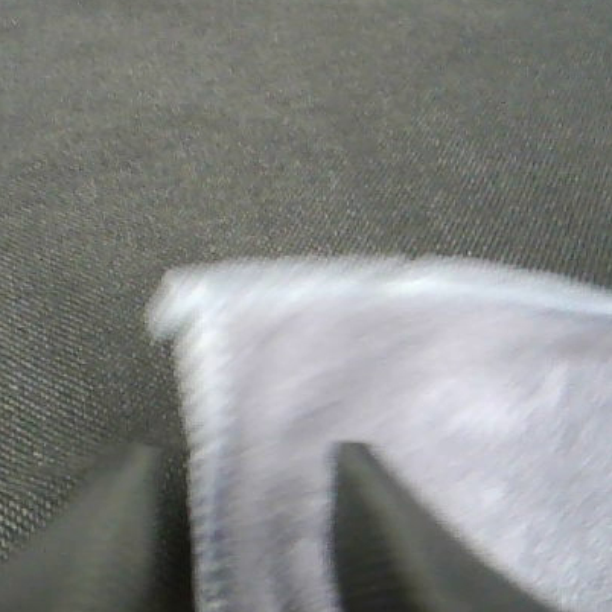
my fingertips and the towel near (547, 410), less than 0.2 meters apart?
yes
